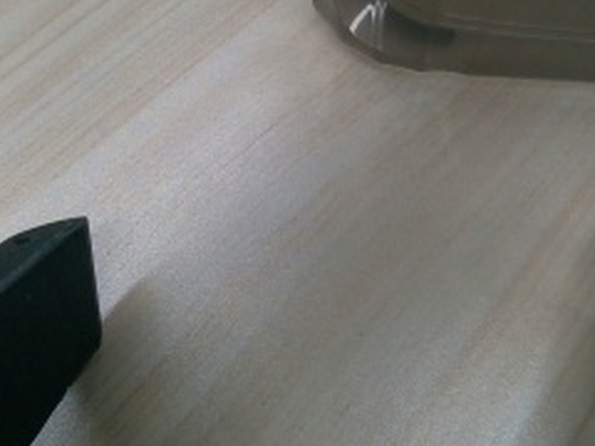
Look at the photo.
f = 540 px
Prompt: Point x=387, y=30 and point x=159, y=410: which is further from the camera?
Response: point x=387, y=30

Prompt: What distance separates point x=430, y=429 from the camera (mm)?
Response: 95

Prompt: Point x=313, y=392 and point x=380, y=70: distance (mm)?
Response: 75

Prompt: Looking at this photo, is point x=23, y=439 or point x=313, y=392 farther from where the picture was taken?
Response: point x=313, y=392

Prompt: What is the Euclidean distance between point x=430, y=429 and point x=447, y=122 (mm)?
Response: 65

